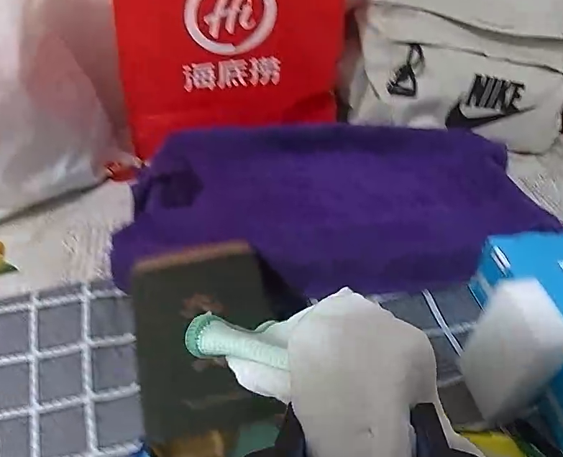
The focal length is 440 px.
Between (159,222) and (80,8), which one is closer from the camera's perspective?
(159,222)

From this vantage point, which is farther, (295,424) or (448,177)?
(448,177)

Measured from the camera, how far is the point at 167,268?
0.25 m

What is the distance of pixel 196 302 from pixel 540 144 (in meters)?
0.52

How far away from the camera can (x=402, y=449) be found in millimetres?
91

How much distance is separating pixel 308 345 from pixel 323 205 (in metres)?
0.29

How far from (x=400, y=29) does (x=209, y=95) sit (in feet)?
0.71

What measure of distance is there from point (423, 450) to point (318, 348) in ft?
0.13

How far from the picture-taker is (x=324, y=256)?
29.6 centimetres

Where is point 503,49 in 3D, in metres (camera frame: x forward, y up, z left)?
(0.469, 0.236, -0.261)

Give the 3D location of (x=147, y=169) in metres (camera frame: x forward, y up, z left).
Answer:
(0.386, 0.055, 0.122)

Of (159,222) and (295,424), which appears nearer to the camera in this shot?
(295,424)

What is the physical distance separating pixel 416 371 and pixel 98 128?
420 mm

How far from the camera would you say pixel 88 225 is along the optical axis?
0.39m

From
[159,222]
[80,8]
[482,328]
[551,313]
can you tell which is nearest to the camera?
[551,313]

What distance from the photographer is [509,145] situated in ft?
1.68

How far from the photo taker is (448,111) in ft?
1.53

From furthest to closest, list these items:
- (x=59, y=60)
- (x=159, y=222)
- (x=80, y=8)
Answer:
(x=80, y=8) > (x=59, y=60) > (x=159, y=222)

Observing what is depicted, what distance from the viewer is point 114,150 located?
46.5 centimetres

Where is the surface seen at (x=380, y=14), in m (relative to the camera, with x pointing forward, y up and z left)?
(0.449, 0.246, -0.099)

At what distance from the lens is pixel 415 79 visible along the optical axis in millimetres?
458

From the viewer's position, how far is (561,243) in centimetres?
28.4

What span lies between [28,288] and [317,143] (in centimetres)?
31.3
